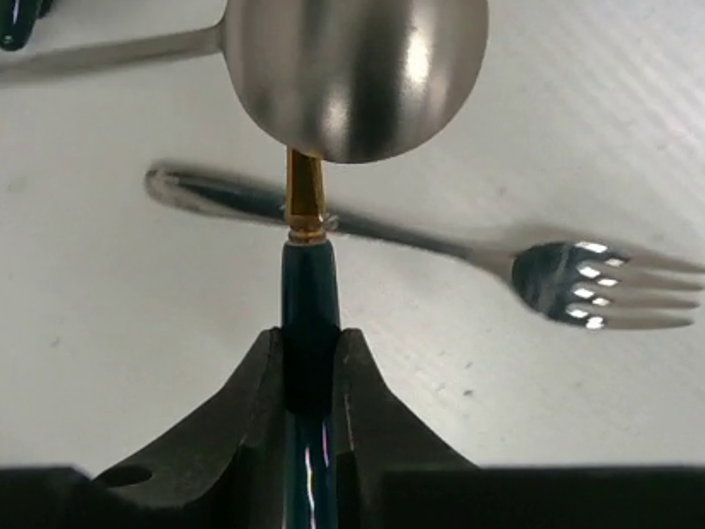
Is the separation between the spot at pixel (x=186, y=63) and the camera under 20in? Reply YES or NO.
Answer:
YES
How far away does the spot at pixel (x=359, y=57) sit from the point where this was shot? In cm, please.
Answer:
11.0cm
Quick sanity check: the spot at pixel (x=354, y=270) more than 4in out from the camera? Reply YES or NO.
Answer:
YES
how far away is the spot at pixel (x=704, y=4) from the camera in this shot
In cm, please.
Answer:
19.3cm
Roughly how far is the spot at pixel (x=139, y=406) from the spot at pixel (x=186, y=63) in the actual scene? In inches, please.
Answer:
5.3in
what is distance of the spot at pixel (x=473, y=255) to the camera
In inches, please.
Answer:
8.8in
